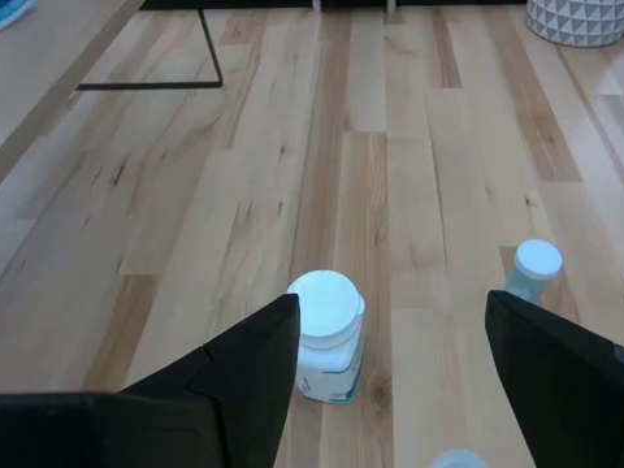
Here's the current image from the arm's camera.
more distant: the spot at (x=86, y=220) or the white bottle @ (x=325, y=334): the spot at (x=86, y=220)
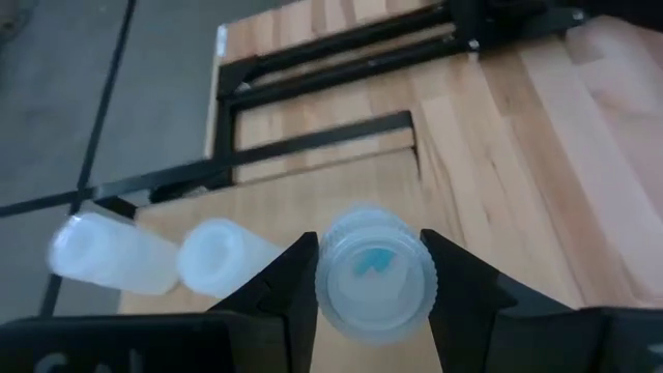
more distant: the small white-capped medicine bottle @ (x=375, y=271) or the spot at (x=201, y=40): the spot at (x=201, y=40)
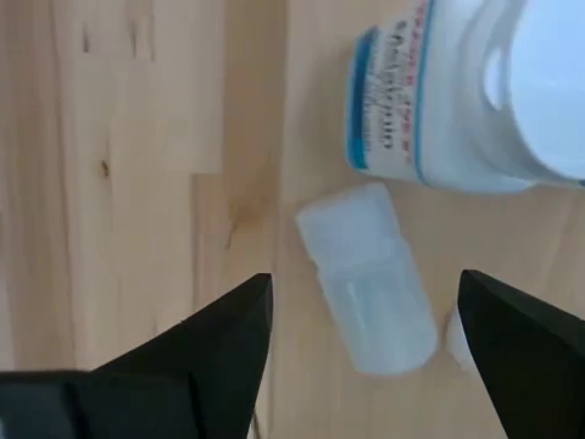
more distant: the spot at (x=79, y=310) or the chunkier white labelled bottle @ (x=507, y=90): the spot at (x=79, y=310)
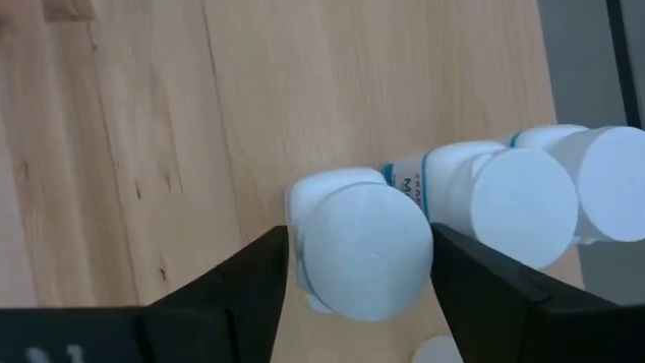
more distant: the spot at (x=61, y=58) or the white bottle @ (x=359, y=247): the spot at (x=61, y=58)
